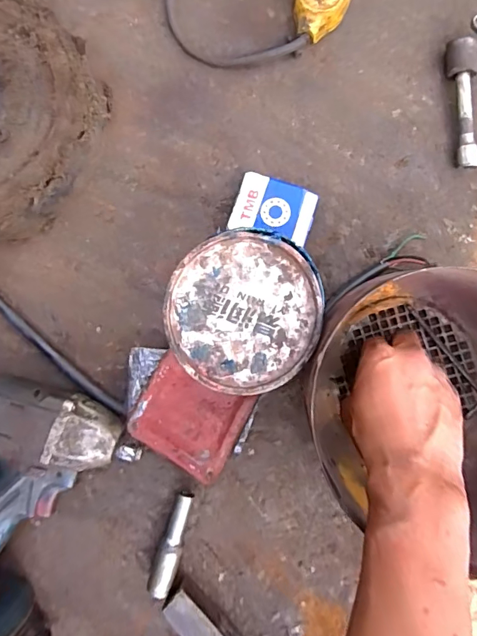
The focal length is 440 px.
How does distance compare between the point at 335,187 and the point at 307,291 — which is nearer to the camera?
the point at 307,291

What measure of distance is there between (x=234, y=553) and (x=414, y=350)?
0.253m

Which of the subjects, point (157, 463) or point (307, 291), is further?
point (157, 463)

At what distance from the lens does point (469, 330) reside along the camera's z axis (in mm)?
451

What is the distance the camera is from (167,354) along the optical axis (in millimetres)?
463

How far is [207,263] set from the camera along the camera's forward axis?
14.38 inches

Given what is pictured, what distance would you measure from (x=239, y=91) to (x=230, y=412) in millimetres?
334

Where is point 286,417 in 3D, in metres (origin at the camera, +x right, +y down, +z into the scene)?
(0.049, 0.086, 0.465)

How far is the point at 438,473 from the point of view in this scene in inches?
12.55

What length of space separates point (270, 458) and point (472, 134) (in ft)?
1.286

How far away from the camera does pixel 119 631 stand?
47.4cm

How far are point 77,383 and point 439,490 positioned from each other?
323mm

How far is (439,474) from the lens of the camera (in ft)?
1.047

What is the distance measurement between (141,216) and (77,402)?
0.187 m

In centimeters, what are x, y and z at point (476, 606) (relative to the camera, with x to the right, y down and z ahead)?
(21.7, 24.5, 46.2)

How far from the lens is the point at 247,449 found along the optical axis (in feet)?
1.539

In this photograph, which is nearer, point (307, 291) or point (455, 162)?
point (307, 291)

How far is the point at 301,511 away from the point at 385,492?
0.558ft

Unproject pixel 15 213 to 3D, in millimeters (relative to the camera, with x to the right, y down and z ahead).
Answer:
(-204, -101, 406)

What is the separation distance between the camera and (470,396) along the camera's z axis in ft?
1.479

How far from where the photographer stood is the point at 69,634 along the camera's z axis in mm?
476
